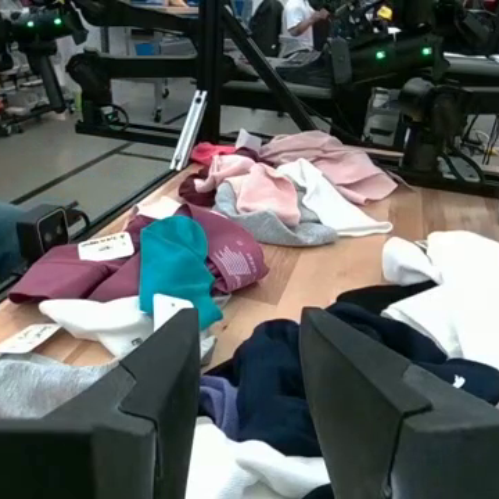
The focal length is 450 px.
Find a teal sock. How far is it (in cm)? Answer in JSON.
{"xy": [175, 275], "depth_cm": 38.3}
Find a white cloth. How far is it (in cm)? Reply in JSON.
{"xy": [341, 215], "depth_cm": 57.0}
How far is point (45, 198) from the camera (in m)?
2.667
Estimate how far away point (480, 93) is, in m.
0.666
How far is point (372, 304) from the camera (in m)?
0.389
